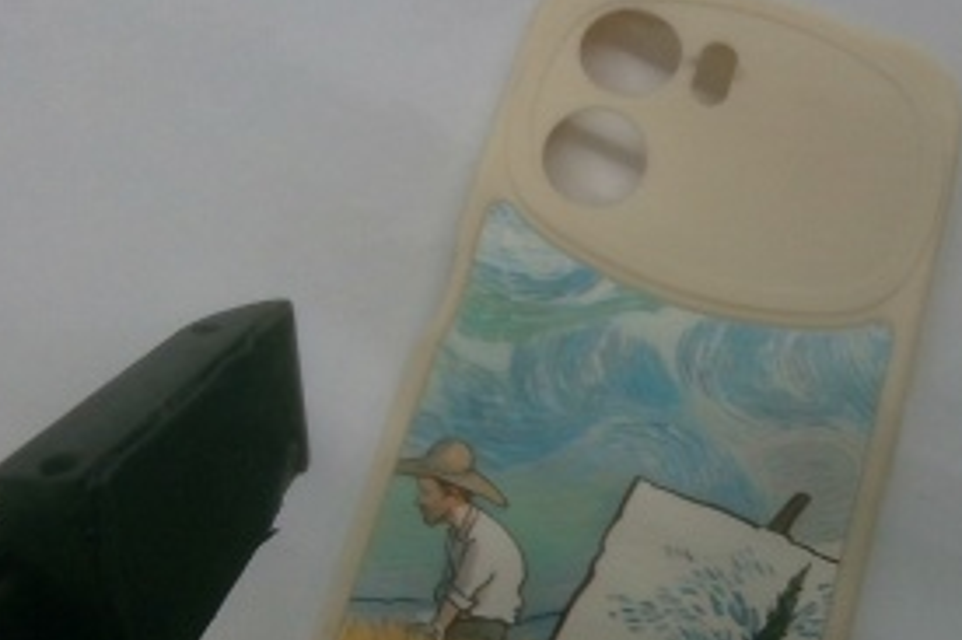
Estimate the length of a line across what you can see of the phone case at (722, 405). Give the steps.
Actual span ≈ 7.9 cm
Opposite edges: (442, 315), (888, 459)
Apparent span = √((888 - 442)² + (459 - 315)²) = 469 px
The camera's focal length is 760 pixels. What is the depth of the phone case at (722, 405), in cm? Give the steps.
Distance = focal length × actual span / apparent span = 760 × 7.9 / 469 = 12.8 cm
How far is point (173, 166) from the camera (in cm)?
14.7
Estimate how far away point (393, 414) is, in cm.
12.5
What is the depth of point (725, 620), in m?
0.119
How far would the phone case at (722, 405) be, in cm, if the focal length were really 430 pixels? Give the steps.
Distance = focal length × actual span / apparent span = 430 × 7.9 / 469 = 7.2 cm
